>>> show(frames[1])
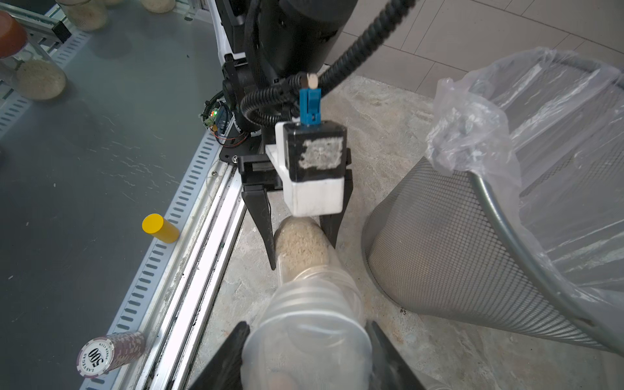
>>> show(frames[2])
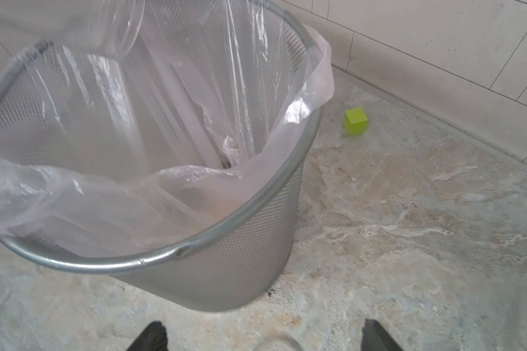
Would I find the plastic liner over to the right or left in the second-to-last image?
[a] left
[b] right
[b] right
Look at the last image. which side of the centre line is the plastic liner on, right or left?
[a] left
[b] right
[a] left
